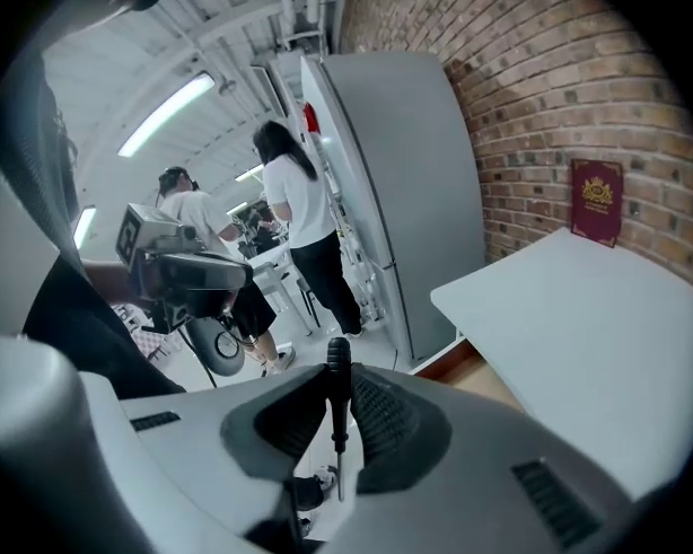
| the surface at (373, 168) depth value | 52 centimeters |
| the surface at (341, 125) depth value | 45 centimeters |
| the surface at (345, 331) depth value | 129 centimeters |
| the surface at (305, 350) depth value | 136 centimeters |
| the surface at (338, 221) depth value | 107 centimeters |
| the surface at (461, 370) depth value | 39 centimeters |
